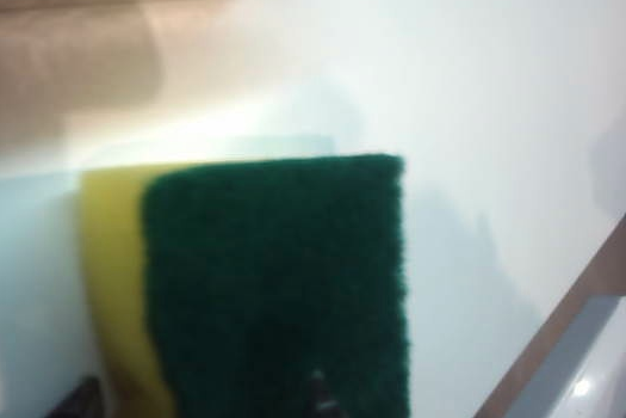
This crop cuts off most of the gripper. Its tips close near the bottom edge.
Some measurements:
Measured left/right from the fingertips, the sponge at (240, 278) sits 0.7 centimeters right.
In this camera frame, the fingers aim at the sponge at (240, 278) once they move up.
